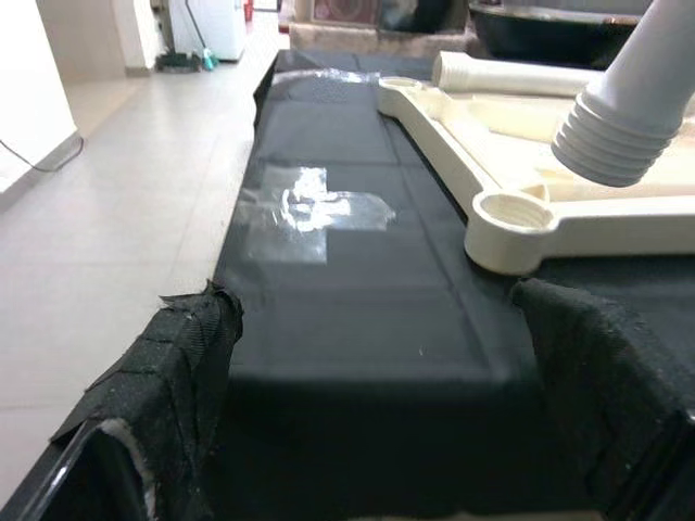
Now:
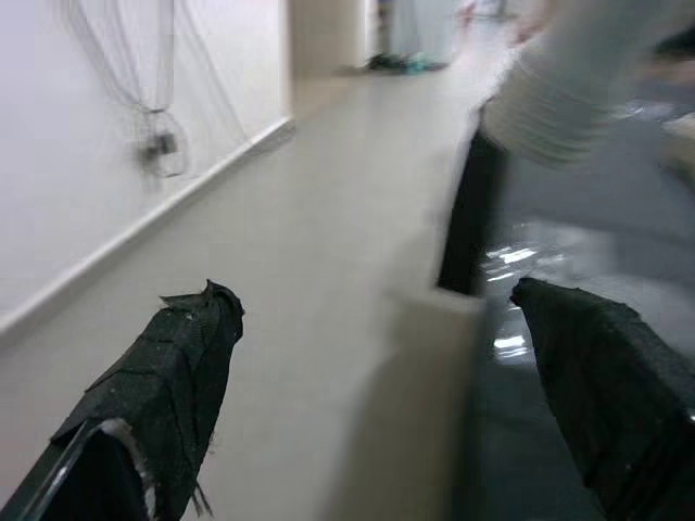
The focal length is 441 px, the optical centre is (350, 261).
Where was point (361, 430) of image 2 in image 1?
hidden
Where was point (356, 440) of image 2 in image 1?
hidden
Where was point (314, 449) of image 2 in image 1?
hidden
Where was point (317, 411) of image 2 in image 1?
hidden
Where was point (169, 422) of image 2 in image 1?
on the gripper
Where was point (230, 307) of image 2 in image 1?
on the gripper
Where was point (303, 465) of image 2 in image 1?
hidden
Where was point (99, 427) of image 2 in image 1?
on the gripper
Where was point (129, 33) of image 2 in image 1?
out of view
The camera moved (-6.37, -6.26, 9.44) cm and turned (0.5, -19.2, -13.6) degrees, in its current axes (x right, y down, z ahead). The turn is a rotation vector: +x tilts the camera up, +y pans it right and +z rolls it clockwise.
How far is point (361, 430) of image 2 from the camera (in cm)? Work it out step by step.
In image 1: hidden, so can't triangulate
Depth by eye: about 86.4 cm
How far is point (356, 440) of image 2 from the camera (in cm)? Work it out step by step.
In image 1: hidden, so can't triangulate
Depth by eye: about 85.1 cm
